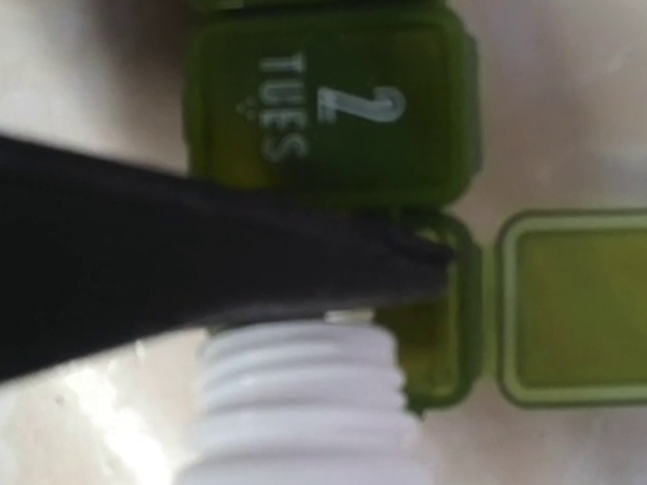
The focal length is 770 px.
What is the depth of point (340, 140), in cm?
10.6
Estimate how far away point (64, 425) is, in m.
0.14
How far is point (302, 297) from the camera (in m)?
0.07
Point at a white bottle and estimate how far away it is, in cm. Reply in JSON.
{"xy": [306, 473], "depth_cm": 7.7}
